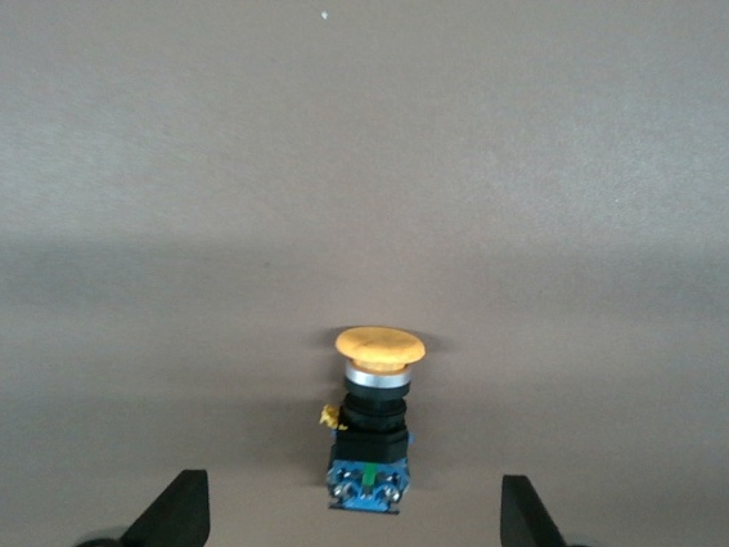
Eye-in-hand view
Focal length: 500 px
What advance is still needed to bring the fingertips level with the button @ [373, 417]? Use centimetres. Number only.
5.0
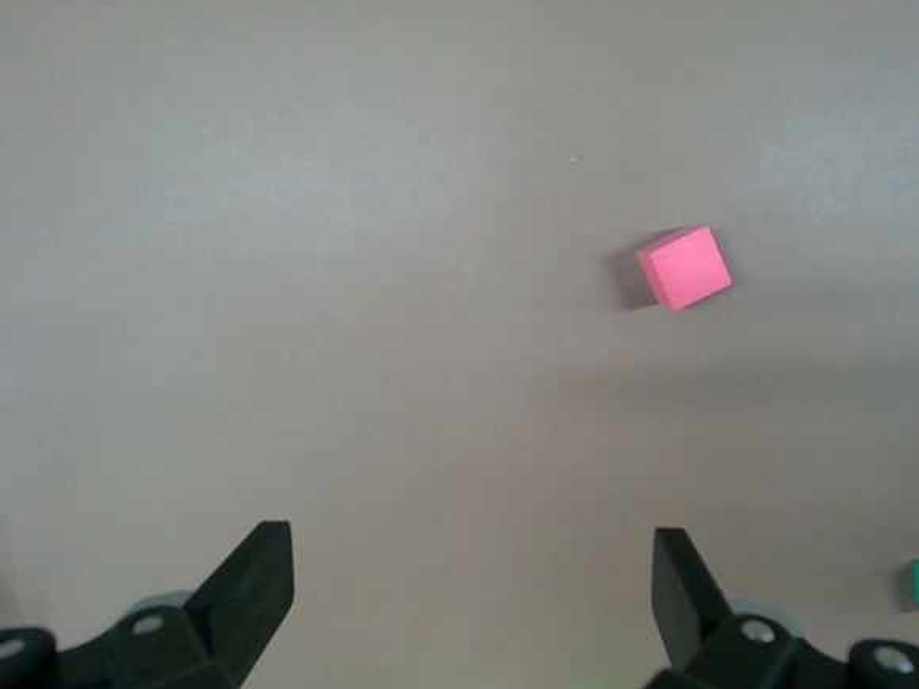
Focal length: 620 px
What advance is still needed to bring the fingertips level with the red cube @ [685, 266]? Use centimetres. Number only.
40.5
